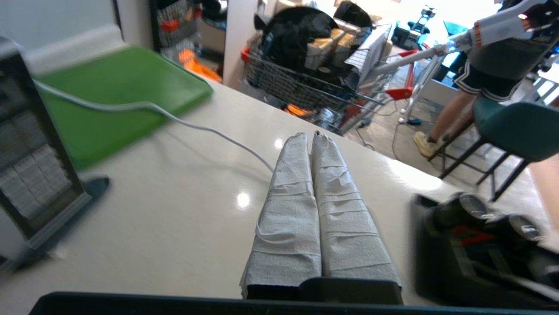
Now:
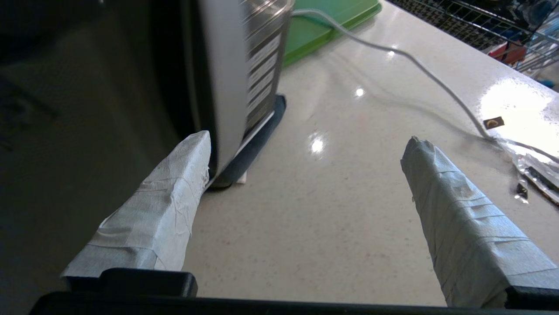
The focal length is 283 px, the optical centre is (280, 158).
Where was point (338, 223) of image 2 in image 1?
[141, 276]
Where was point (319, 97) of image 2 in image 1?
[147, 173]
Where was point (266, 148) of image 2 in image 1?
[87, 223]
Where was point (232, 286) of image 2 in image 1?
out of view
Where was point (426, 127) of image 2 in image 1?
[237, 184]
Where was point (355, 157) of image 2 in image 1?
[169, 218]
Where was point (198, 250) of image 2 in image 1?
out of view
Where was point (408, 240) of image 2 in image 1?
[203, 279]
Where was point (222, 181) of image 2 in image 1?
[32, 260]
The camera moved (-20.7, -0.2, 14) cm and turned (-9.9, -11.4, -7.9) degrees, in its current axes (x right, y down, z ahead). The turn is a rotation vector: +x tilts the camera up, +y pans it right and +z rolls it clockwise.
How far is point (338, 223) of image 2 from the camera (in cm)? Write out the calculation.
In image 1: (141, 276)
Lens distortion: small
Corrected for the turn = (141, 276) rotated by (9.9, 11.4, 7.9) degrees = (200, 202)
Parallax in x = 200 - 338 = -138 px
Pixels from centre = 200 - 280 = -80 px
Depth = (focal length × move right - pixels from centre × move ahead) / parallax = (283 × (-20.7) - (-80) × 14) / (-138) = (-5858.1 - (-1120)) / (-138) = -4738.1 / (-138) = 34.3 cm
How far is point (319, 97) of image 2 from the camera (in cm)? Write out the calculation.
In image 1: (147, 173)
Lens distortion: small
Corrected for the turn = (147, 173) rotated by (9.9, 11.4, 7.9) degrees = (212, 111)
Parallax in x = 212 - 319 = -107 px
Pixels from centre = 212 - 280 = -68 px
Depth = (focal length × move right - pixels from centre × move ahead) / parallax = (283 × (-20.7) - (-68) × 14) / (-107) = (-5858.1 - (-952)) / (-107) = -4906.1 / (-107) = 45.9 cm
